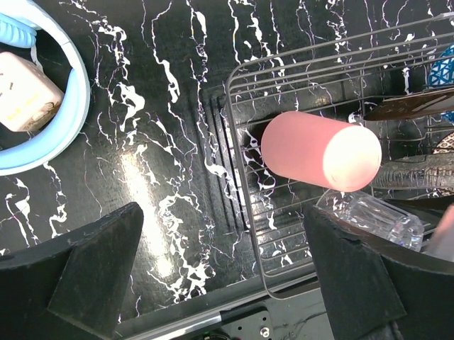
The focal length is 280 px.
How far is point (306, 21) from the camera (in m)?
0.369
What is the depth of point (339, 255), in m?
0.103
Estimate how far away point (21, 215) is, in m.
0.338
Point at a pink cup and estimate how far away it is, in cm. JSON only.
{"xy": [331, 154], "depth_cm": 23.8}
